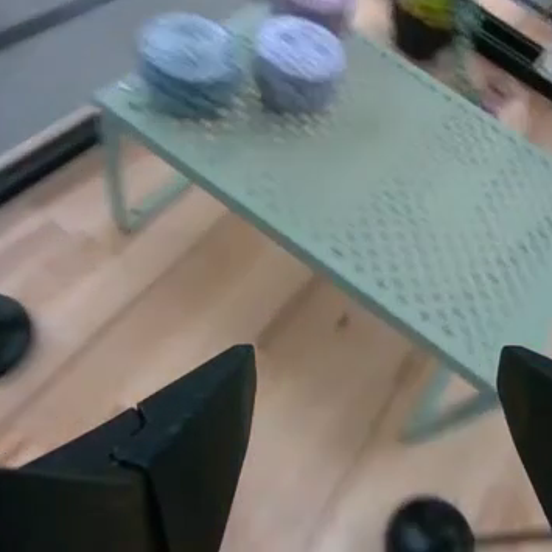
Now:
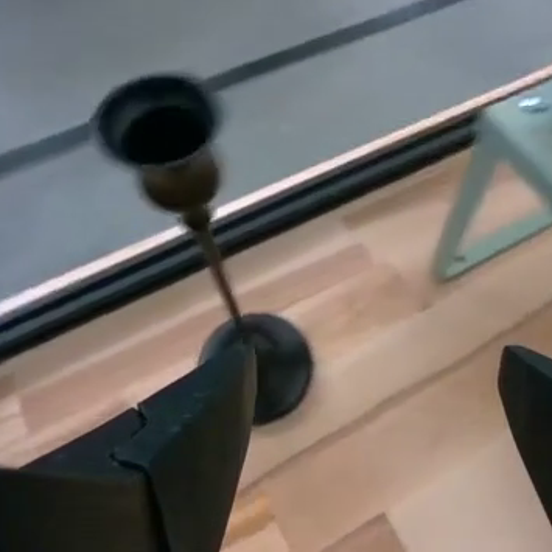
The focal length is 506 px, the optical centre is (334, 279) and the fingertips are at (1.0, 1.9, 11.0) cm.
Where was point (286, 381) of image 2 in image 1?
[6, 340]
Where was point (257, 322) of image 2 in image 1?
out of view
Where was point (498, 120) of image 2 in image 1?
[105, 100]
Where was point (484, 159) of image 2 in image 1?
[111, 130]
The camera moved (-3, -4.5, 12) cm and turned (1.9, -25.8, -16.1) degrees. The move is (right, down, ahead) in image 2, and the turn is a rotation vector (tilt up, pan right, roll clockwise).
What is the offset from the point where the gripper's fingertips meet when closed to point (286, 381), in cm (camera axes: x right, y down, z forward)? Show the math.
In image 1: (6, 340)
Lens distortion: small
Without the rotation = (6, 340) rotated by (-1.9, 25.8, 16.1) degrees = (263, 296)
Shift in y = 296 - 381 = -85 px
Pixels from centre = 296 - 279 = 17 px
Depth = (focal length * move down - pixels from centre * move ahead) / shift = (506 * (-4.5) - 17 * 12) / (-85) = (-2277 - 204) / (-85) = -2481 / (-85) = 29.2 cm
Right of the camera = (x - centre x) * depth / focal length = (286 - 334) * 29.2 / 506 = -2.8 cm
Down from the camera = (y - centre y) * depth / focal length = (381 - 279) * 29.2 / 506 = 5.9 cm
Offset = (right, down, depth) - fingertips = (-2.8, 5.9, 29.2) - (1.0, 1.9, 11.0) = (-3.8, 4.0, 18.2) cm
Would closing now pinch that exact spot? no
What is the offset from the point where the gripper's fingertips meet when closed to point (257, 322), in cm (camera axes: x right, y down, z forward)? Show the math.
In image 1: out of view, so can't triangulate
Depth by eye ~ 30.5 cm
Right of the camera = (x - centre x) * depth / focal length = (257 - 334) * 30.5 / 506 = -4.6 cm
Down from the camera = (y - centre y) * depth / focal length = (322 - 279) * 30.5 / 506 = 2.6 cm
Offset = (right, down, depth) - fingertips = (-4.6, 2.6, 30.5) - (1.0, 1.9, 11.0) = (-5.6, 0.7, 19.5) cm
Would closing now pinch that exact spot? no
